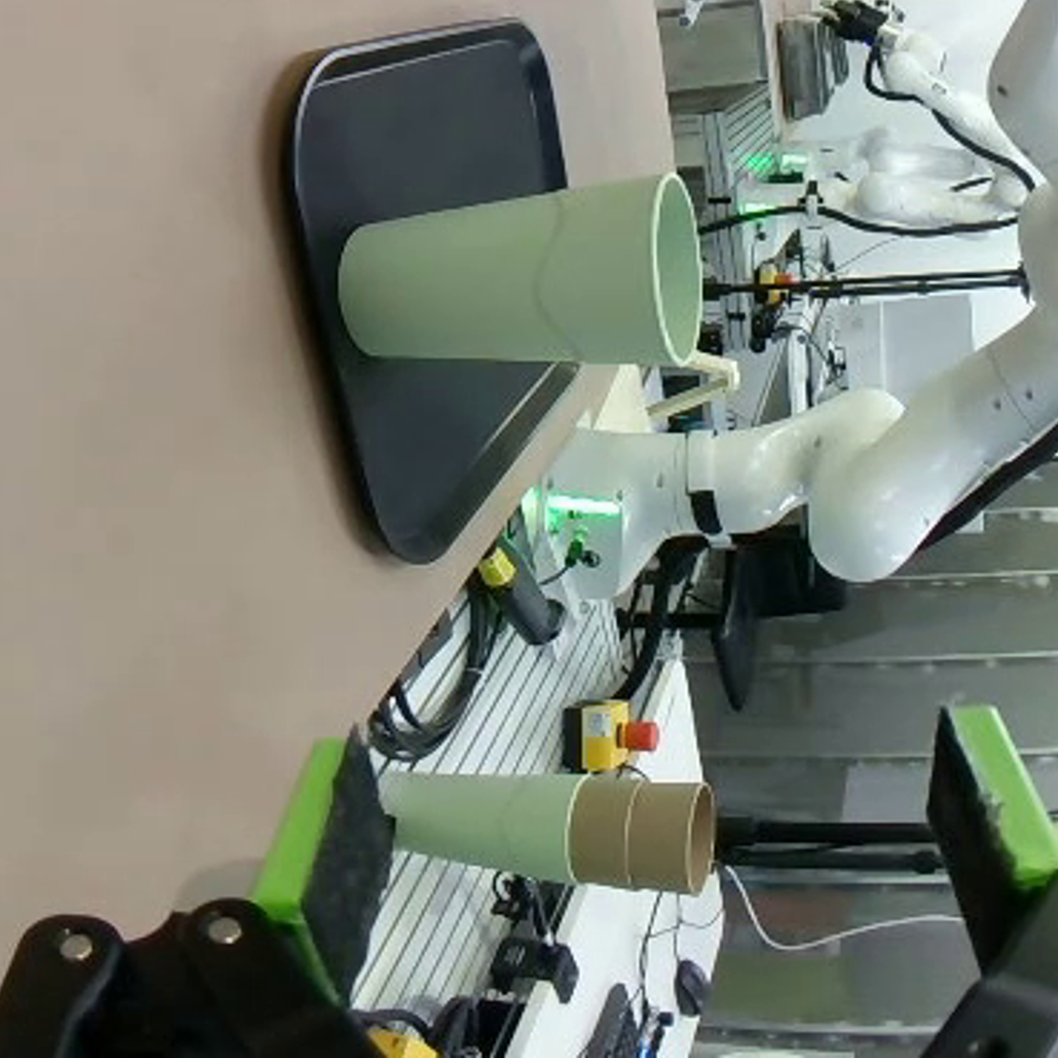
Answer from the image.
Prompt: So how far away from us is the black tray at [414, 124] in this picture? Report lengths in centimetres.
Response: 55.7 cm

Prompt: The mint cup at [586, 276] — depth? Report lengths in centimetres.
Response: 41.7 cm

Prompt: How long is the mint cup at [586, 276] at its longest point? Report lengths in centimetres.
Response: 16.8 cm

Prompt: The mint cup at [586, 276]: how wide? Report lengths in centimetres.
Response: 7.0 cm

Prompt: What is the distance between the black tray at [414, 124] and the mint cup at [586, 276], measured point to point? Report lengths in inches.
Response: 8.0 in

